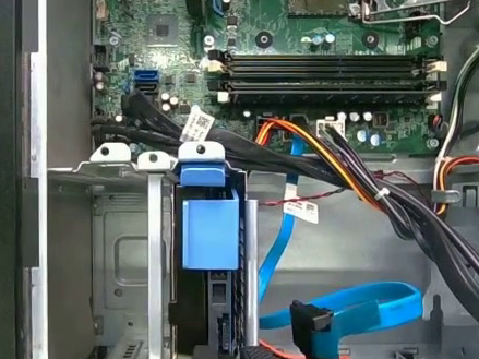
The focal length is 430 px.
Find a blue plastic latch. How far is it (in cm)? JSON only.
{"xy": [211, 220], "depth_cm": 16.3}
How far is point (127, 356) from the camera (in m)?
0.278
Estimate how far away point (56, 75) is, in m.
0.222
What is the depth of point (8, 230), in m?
0.147
